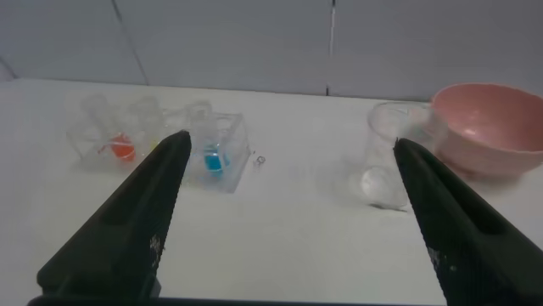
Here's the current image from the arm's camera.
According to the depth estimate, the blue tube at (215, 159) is 35.3 centimeters from the camera.
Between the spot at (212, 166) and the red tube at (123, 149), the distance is 15.4 centimeters.
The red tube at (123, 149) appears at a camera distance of 40.9 centimeters.
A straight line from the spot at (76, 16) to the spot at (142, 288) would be 66.5 centimeters long.
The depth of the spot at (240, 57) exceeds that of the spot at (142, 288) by 44.3 centimeters.
